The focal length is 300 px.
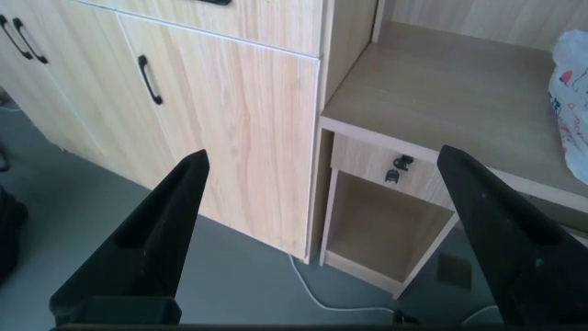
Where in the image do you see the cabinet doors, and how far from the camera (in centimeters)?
(230, 119), 66.8 centimeters

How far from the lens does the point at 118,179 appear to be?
1319 mm

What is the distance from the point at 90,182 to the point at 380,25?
1.281 m

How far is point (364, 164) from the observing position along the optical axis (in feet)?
1.959

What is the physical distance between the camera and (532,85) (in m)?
0.618

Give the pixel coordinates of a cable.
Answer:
[314,298]

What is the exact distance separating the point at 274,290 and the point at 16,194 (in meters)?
1.154

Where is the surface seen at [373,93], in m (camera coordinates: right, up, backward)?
(0.155, 0.154, -0.596)

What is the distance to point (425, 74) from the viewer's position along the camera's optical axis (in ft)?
2.090

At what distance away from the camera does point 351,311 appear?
0.975m

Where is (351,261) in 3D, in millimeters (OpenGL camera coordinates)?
(177, -270, -946)

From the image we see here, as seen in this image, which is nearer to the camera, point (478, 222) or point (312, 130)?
point (478, 222)

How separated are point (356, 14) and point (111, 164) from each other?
102.7cm

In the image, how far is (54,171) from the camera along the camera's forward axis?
53.27 inches

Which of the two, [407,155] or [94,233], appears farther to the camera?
[94,233]

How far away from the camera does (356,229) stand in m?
1.002

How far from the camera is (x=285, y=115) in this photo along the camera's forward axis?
1.934 feet

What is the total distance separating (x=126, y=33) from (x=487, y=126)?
713 mm

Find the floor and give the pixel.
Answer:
(248, 285)
